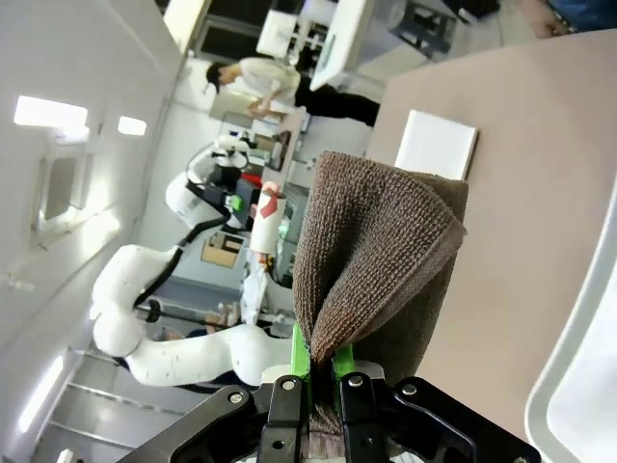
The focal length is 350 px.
[request] Point to any table, then give the depth in feet.
[reply] (x=521, y=212), 1.3 feet
[request] Length of the straight line joining point (x=33, y=215) and point (x=157, y=66) in feet? Number only.
[reply] 9.3
[request] Tell me how far into the scene point (x=581, y=136) sits, measured from the camera. Give it in feet. Number only.
[reply] 1.0
